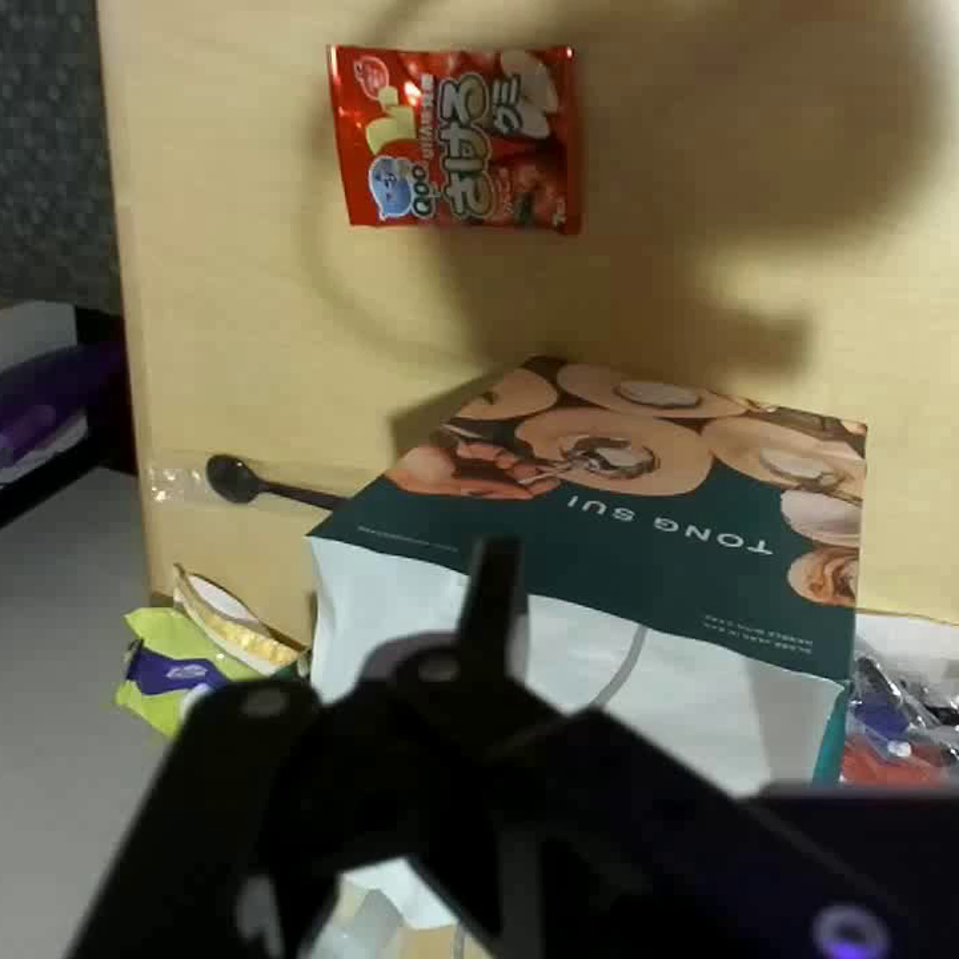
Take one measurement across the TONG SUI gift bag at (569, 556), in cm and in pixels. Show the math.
Actual span: about 21.1 cm
Opposite edges: (341, 506), (853, 620)
Apparent span = sqrt((853 - 341)^2 + (620 - 506)^2) = 525 px
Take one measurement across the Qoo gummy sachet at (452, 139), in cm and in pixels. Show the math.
Actual span: about 14.7 cm
Opposite edges: (334, 139), (578, 140)
Apparent span = sqrt((578 - 334)^2 + (140 - 139)^2) = 244 px
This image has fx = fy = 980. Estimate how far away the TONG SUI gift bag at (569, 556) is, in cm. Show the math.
Depth = focal length * actual span / apparent span = 980 * 21.1 / 525 = 39.4 cm
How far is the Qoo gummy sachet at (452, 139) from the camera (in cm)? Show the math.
Depth = focal length * actual span / apparent span = 980 * 14.7 / 244 = 59.0 cm
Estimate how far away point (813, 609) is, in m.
0.382
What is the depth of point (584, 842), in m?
0.084
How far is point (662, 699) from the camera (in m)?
0.364
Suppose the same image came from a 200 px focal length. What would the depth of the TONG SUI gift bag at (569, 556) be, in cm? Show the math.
Depth = focal length * actual span / apparent span = 200 * 21.1 / 525 = 8.0 cm
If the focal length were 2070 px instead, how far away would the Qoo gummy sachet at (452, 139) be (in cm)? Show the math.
Depth = focal length * actual span / apparent span = 2070 * 14.7 / 244 = 124.7 cm
